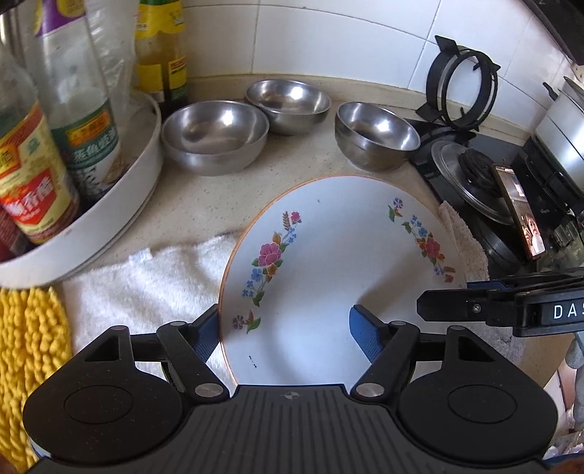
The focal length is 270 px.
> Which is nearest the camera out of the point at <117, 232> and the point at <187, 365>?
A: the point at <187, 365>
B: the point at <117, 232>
A
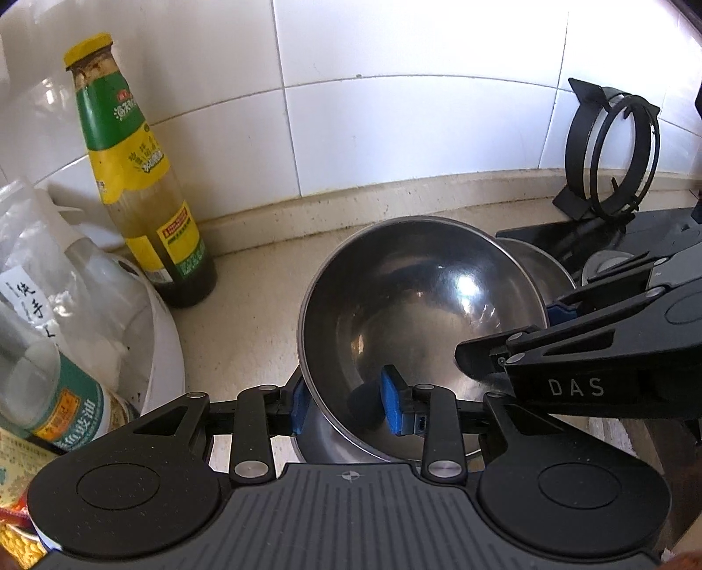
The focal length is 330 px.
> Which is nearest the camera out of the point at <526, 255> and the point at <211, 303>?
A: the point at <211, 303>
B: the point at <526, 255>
B
